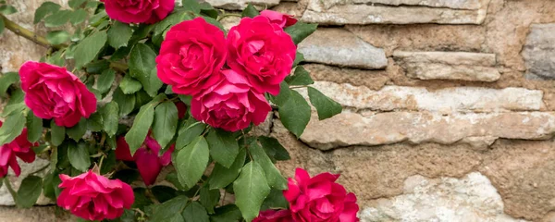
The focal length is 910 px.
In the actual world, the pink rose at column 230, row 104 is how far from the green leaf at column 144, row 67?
0.201 metres
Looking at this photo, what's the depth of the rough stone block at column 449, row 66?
1.111 metres
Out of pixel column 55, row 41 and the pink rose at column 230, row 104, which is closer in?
the pink rose at column 230, row 104
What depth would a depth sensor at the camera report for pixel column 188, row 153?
0.932 metres
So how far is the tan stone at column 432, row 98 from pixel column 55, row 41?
0.468 metres
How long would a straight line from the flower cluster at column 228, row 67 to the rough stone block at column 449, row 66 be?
0.338 metres
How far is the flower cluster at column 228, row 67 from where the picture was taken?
0.893 metres
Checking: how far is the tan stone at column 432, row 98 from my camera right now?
1.128 metres
